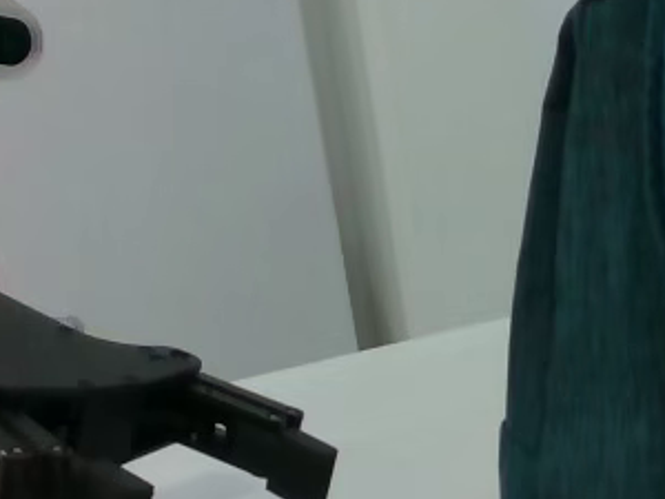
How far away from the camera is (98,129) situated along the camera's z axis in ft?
4.258

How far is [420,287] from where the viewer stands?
47.35 inches

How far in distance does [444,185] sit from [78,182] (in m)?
0.389

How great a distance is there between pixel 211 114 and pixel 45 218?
0.192m

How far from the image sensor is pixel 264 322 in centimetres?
133.9

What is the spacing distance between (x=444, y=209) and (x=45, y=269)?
0.432 meters

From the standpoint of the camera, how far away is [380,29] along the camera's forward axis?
1165 mm

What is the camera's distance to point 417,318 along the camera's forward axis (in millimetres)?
1224

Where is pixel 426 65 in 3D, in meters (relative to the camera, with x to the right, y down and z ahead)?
(0.077, -0.150, 1.097)

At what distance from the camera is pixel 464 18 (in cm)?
102.3

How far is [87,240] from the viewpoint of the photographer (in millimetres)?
1326

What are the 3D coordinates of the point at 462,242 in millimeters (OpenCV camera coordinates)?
(107, -6, 1108)

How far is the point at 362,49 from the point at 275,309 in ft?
0.925

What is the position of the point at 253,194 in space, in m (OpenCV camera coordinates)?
(-0.076, -0.053, 1.306)

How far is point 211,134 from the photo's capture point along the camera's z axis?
1.294 meters

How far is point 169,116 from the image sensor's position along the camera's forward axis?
1293 mm

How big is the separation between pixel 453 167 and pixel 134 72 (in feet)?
1.171
